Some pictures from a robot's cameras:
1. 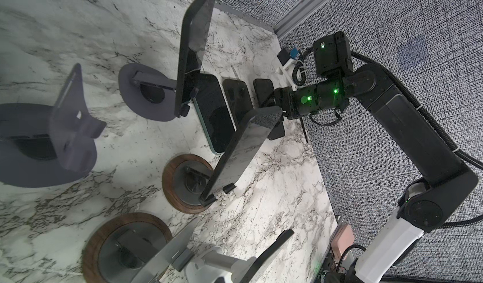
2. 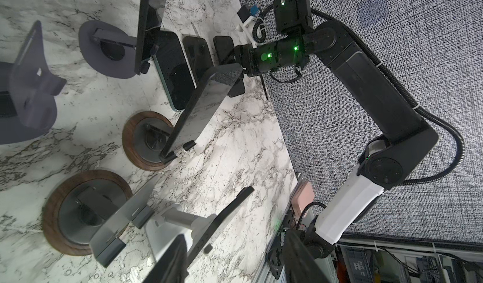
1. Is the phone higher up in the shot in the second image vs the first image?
Yes.
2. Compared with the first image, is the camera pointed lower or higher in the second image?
Lower.
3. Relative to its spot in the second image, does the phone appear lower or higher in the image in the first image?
Lower.
